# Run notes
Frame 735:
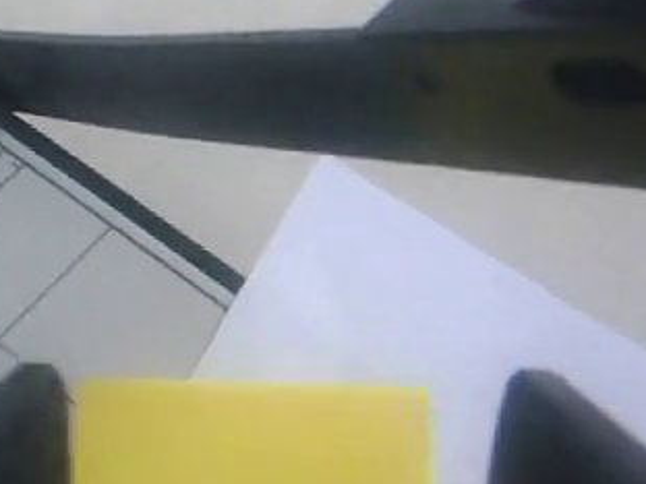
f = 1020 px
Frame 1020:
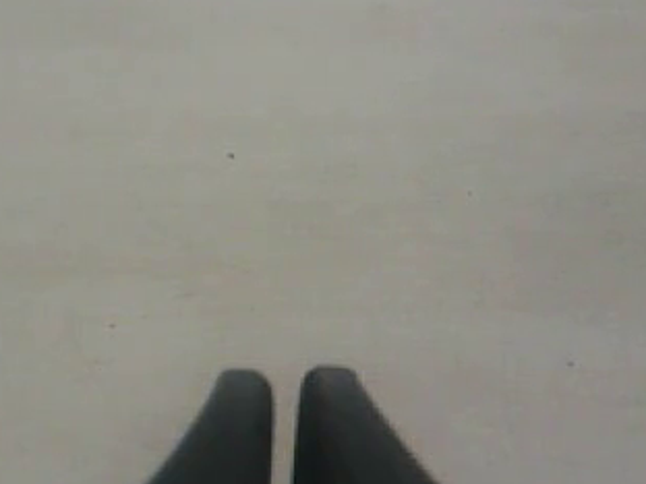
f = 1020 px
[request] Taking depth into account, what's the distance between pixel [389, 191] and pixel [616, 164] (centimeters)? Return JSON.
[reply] {"estimate_cm": 11.3}
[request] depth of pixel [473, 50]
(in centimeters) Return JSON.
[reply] {"estimate_cm": 59.9}
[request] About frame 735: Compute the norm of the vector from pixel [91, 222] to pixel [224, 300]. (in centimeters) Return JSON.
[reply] {"estimate_cm": 4.2}
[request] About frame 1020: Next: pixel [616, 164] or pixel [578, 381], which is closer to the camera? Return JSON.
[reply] {"estimate": "pixel [578, 381]"}
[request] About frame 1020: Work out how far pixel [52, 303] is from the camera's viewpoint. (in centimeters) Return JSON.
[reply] {"estimate_cm": 40.7}
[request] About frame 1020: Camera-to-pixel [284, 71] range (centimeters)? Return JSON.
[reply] {"estimate_cm": 57.5}
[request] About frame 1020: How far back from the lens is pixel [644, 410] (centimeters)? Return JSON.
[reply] {"estimate_cm": 36.5}
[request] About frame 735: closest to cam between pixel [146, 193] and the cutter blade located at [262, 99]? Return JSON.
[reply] {"estimate": "cutter blade located at [262, 99]"}
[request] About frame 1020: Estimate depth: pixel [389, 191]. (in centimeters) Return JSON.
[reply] {"estimate_cm": 47.6}
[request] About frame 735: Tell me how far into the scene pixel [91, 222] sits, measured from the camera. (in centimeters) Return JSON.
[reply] {"estimate_cm": 25.8}
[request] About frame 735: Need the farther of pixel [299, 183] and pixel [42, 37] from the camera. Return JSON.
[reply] {"estimate": "pixel [299, 183]"}
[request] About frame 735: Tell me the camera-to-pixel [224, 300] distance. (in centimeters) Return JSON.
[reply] {"estimate_cm": 24.7}
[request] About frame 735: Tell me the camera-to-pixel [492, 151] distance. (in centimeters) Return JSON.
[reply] {"estimate_cm": 14.0}
